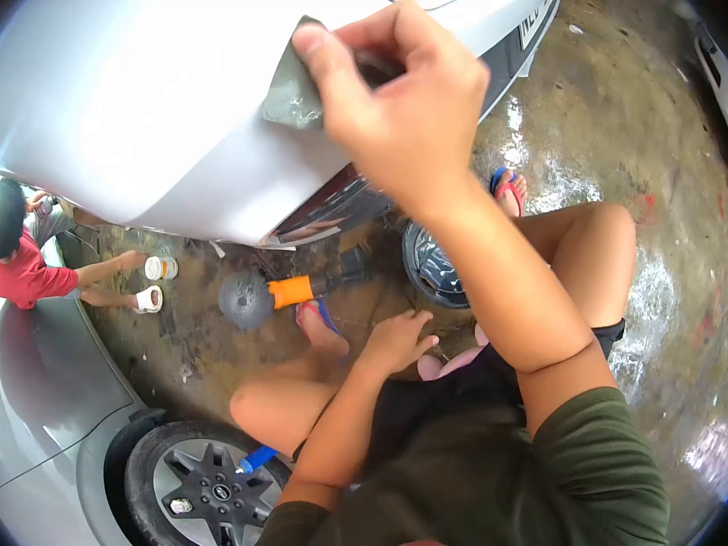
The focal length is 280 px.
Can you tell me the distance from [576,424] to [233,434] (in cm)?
116.9

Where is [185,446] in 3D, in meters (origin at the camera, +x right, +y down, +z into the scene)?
(-0.622, 0.607, 0.694)

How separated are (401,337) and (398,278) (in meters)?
0.417

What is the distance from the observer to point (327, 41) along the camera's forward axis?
0.107 m

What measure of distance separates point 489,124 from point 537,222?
0.517 meters

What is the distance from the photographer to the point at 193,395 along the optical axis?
3.304 feet

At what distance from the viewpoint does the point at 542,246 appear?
0.450m

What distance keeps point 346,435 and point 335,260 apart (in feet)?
2.032

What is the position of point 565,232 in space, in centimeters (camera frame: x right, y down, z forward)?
(35.4, -7.3, 39.5)

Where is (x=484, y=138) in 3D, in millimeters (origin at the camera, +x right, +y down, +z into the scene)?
(391, -437, 774)

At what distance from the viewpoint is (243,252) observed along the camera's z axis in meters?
0.976

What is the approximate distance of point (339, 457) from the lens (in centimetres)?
32.9

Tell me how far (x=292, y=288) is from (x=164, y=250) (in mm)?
746

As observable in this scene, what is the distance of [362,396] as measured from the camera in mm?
380

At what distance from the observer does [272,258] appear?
0.941m

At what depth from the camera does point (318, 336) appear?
2.637 feet

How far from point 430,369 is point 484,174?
2.036 feet

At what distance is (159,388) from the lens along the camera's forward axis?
1.055m
